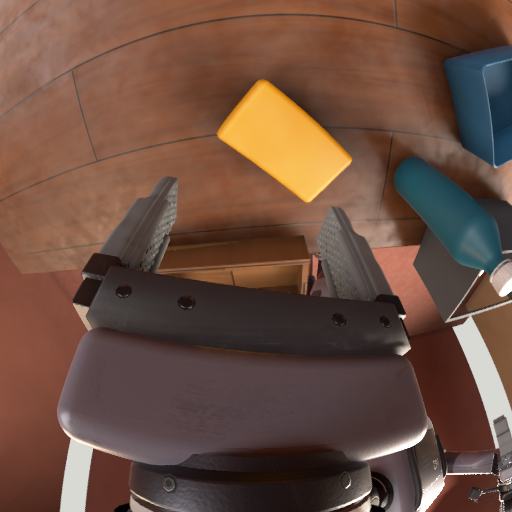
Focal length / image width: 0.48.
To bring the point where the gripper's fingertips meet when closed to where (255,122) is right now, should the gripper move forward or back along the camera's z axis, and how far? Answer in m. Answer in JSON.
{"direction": "forward", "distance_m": 0.044}

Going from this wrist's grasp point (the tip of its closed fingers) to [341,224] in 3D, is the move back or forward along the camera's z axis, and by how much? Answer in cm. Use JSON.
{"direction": "back", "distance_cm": 1.9}

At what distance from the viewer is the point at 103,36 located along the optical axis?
0.499ft

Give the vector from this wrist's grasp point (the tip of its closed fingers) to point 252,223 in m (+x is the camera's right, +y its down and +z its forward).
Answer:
(-0.002, -0.014, 0.176)

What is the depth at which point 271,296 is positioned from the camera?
0.069 meters

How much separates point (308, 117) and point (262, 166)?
0.064 meters

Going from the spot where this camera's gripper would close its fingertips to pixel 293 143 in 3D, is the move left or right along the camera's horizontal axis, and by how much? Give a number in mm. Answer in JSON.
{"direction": "right", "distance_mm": 37}

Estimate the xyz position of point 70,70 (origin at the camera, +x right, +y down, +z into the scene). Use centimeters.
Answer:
(-21.9, -21.9, 16.9)

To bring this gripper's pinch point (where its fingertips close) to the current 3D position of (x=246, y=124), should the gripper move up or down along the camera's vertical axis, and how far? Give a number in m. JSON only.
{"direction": "up", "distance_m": 0.087}

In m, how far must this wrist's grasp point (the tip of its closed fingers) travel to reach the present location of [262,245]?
0.181

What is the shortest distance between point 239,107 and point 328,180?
112mm

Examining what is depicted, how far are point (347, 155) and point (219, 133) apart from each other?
12.4 cm

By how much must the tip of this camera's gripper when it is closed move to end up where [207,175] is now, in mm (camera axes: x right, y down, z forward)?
(-56, -67, 128)

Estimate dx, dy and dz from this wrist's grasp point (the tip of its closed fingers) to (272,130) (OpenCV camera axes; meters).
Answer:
(0.017, -0.083, 0.049)

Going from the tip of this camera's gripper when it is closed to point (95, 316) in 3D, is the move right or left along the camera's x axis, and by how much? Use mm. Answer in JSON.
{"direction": "left", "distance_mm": 38}

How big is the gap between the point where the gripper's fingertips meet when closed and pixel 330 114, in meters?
0.171

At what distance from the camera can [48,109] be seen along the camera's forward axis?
0.195m

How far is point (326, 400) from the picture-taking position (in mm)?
47

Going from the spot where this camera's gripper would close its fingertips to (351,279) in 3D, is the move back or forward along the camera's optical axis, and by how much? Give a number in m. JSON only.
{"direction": "back", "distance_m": 0.040}

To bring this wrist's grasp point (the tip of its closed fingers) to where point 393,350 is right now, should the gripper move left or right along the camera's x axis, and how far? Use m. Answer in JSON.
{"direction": "right", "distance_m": 0.043}
